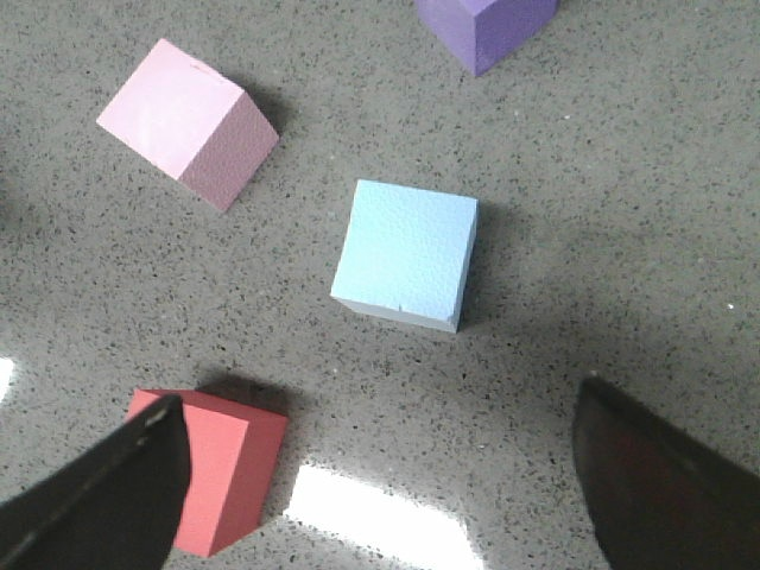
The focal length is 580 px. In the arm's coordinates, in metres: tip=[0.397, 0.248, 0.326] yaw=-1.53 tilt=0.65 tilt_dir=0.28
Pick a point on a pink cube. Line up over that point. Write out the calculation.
Pink cube: pixel (178, 113)
Going straight down, the gripper lands at: (461, 432)
Error right in the image ≈ -0.133 m
Error up in the image ≈ 0.166 m
Image right, in the arm's axes = (cos(yaw), sin(yaw)) = (cos(-1.53), sin(-1.53)) = (0.041, -0.999)
Image up, in the arm's axes = (-sin(yaw), cos(yaw)) = (0.999, 0.041)
Move = error right * image right + error up * image up = -0.133 * (0.041, -0.999) + 0.166 * (0.999, 0.041) = (0.160, 0.140) m
Target = tip + move = (0.397, 0.248) + (0.160, 0.140) = (0.557, 0.388) m
Length of the move = sqrt(0.160^2 + 0.140^2) = 0.213 m
Lined up before moving (within 0.02 m)? 0.213 >= 0.02, so no
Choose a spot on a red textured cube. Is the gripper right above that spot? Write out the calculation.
Red textured cube: pixel (235, 438)
Going straight down, the gripper lands at: (461, 432)
Error right in the image ≈ -0.098 m
Error up in the image ≈ -0.001 m
Image right, in the arm's axes = (cos(yaw), sin(yaw)) = (cos(-1.53), sin(-1.53)) = (0.041, -0.999)
Image up, in the arm's axes = (-sin(yaw), cos(yaw)) = (0.999, 0.041)
Move = error right * image right + error up * image up = -0.098 * (0.041, -0.999) + (-0.001) * (0.999, 0.041) = (-0.005, 0.098) m
Target = tip + move = (0.397, 0.248) + (-0.005, 0.098) = (0.392, 0.346) m
Length of the move = sqrt((-0.005)^2 + 0.098^2) = 0.098 m
Lined up (within 0.02 m)? 0.098 >= 0.02, so no
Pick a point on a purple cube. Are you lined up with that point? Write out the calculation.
Purple cube: pixel (479, 30)
Going straight down, the gripper lands at: (461, 432)
Error right in the image ≈ 0.025 m
Error up in the image ≈ 0.203 m
Image right, in the arm's axes = (cos(yaw), sin(yaw)) = (cos(-1.53), sin(-1.53)) = (0.041, -0.999)
Image up, in the arm's axes = (-sin(yaw), cos(yaw)) = (0.999, 0.041)
Move = error right * image right + error up * image up = 0.025 * (0.041, -0.999) + 0.203 * (0.999, 0.041) = (0.204, -0.017) m
Target = tip + move = (0.397, 0.248) + (0.204, -0.017) = (0.601, 0.231) m
Length of the move = sqrt(0.204^2 + (-0.017)^2) = 0.205 m
Lined up (within 0.02 m)? 0.205 >= 0.02, so no
